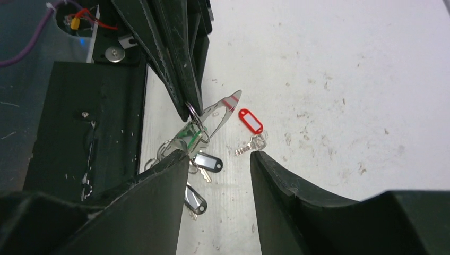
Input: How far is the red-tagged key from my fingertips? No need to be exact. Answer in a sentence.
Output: Measured at the fingertips, my distance to the red-tagged key is 229 millimeters.
